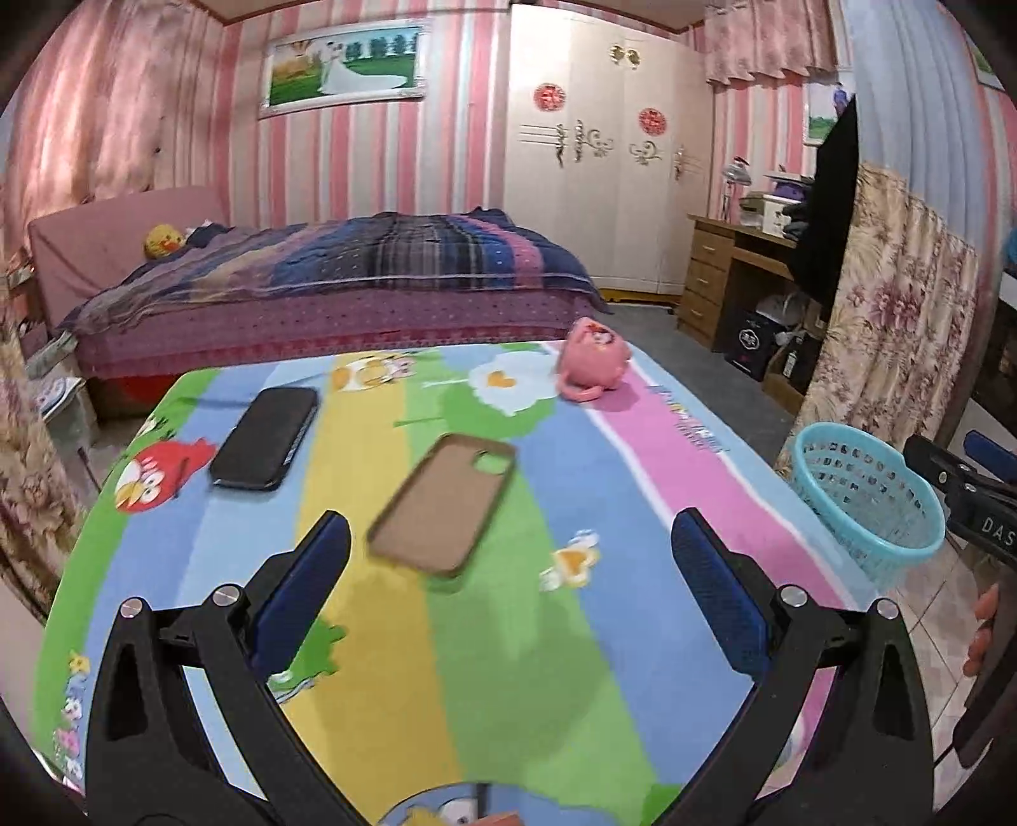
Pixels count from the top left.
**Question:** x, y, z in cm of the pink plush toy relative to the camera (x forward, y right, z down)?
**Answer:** (43.2, 9.3, -5.2)

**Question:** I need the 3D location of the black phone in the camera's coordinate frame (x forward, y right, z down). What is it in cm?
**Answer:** (32.1, -23.2, 3.3)

